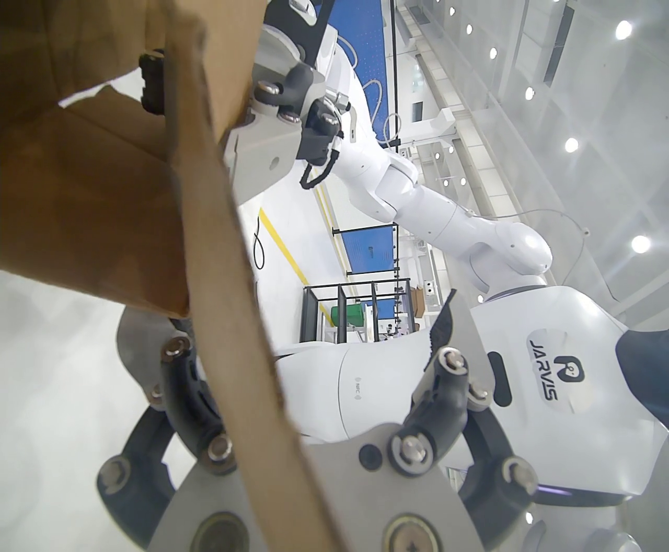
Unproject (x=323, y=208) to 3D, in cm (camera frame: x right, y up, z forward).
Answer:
(5.8, 110.1, 382.1)

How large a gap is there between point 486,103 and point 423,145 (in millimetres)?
1347

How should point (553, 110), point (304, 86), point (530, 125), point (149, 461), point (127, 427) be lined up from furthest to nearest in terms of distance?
point (530, 125) > point (553, 110) > point (127, 427) > point (304, 86) > point (149, 461)

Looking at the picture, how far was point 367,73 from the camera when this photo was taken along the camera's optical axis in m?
2.325

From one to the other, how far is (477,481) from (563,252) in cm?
493.2

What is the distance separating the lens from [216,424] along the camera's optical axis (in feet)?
0.215

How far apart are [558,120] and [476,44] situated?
242.9cm

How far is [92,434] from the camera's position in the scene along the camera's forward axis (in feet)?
0.660

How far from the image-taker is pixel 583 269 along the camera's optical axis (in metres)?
3.146

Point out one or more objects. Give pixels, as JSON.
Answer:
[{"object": "cardboard panel", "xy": [219, 293]}]

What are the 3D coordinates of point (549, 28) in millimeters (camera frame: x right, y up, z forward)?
(3088, 3388, 2869)

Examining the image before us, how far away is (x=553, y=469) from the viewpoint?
26.1 centimetres

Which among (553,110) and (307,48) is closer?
(307,48)

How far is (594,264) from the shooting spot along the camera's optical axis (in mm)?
2956

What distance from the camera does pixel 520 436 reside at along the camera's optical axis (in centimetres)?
28.3

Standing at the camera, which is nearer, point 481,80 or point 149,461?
point 149,461

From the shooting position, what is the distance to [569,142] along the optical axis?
10.257 ft

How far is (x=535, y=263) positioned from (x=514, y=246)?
45 mm
